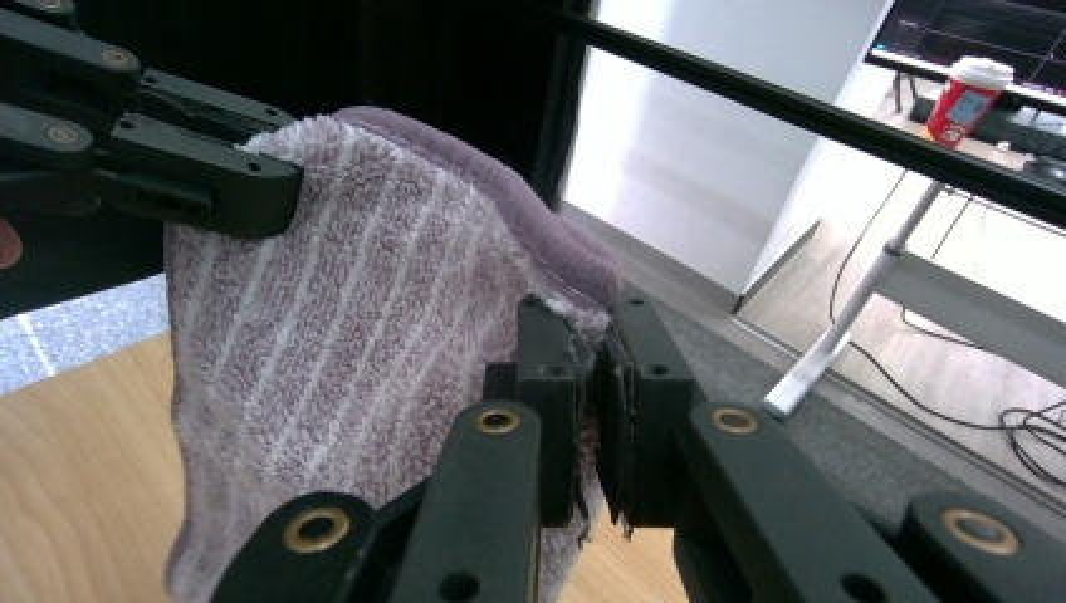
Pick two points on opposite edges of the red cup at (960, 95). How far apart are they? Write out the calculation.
Actual span: about 8.2 cm
Edges: (946, 83), (983, 114)
Apparent span = sqrt((983 - 946)^2 + (114 - 83)^2) = 48 px
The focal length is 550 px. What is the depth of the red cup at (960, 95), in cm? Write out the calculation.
Depth = focal length * actual span / apparent span = 550 * 8.2 / 48 = 94.0 cm
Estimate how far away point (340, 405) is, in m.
0.146
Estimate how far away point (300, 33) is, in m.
1.009
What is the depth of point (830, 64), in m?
1.250
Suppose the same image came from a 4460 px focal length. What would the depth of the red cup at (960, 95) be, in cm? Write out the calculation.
Depth = focal length * actual span / apparent span = 4460 * 8.2 / 48 = 761.9 cm
